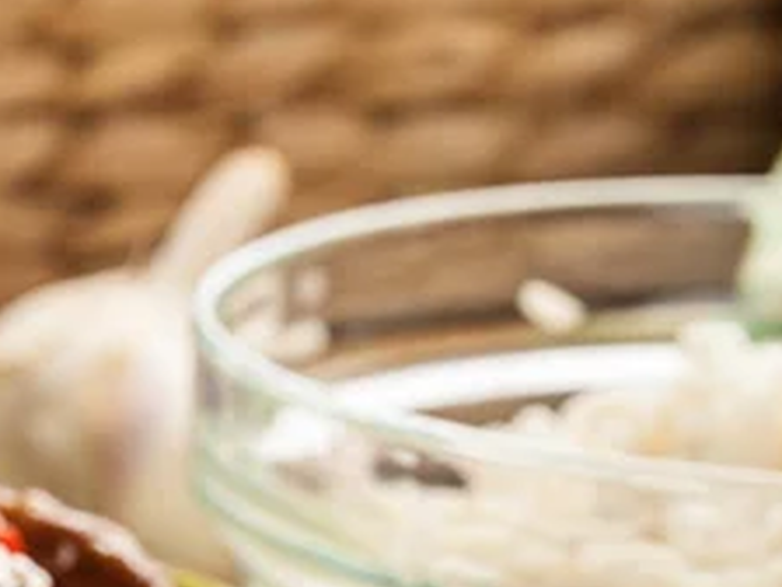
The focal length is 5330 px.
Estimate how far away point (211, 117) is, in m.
1.06
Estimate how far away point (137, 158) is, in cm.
105.2
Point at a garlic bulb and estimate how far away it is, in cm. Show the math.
Position in the image: (106, 375)
Edges: (26, 483), (270, 151)
Size in the image = sqrt((270 - 26)^2 + (483 - 151)^2) = 412 px
Physical size ≈ 7.4 cm
Distance from the camera = focal length * physical size / size in the image = 5330 * 7.4 / 412 = 95.7 cm
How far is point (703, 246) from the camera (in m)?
0.87
